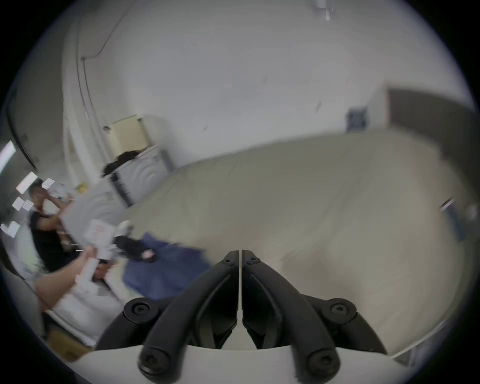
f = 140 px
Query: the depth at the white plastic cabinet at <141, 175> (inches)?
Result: 45.9
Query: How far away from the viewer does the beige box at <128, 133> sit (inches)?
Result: 46.3
